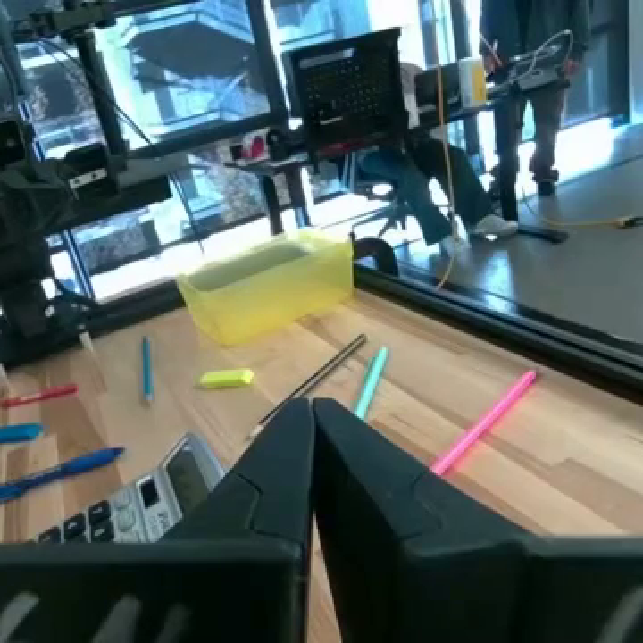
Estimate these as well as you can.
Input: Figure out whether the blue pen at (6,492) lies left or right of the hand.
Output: left
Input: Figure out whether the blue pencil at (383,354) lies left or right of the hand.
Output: right
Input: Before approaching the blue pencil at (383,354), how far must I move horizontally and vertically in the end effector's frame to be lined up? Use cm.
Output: 9.6 to the right and 15.1 down
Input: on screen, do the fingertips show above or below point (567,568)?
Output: above
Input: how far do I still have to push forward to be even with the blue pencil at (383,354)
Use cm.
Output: 37.3
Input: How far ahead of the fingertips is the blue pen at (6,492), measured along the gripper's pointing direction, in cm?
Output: 28.3
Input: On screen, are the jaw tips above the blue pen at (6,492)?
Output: yes
